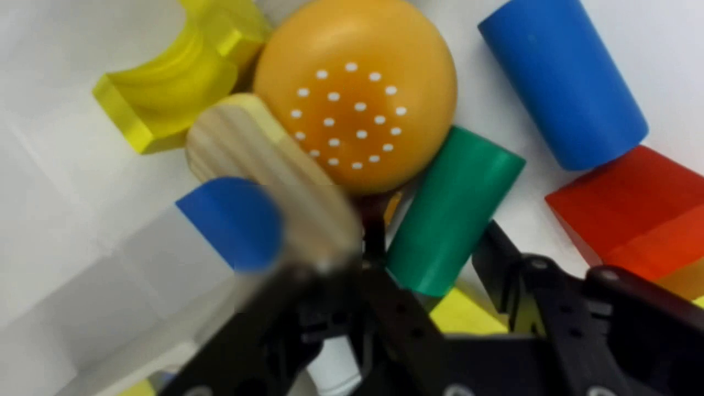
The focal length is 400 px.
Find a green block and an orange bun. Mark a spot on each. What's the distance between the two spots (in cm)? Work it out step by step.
Green block: pixel (456, 209), depth ≈ 14.6 cm
Orange bun: pixel (358, 99), depth ≈ 12.6 cm
Difference in the image plane ≈ 5.0 cm
Depth difference = 14.6 − 12.6 = 2.0 cm
Distance = √(difference in the image plane² + depth difference²) = √(5.0² + 2.0²) = 5.4 cm
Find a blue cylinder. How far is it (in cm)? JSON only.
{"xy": [566, 83], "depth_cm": 12.7}
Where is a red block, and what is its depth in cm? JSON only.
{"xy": [633, 209], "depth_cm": 13.4}
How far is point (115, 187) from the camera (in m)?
0.193
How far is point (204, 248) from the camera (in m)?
0.195
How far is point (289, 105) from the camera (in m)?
0.130
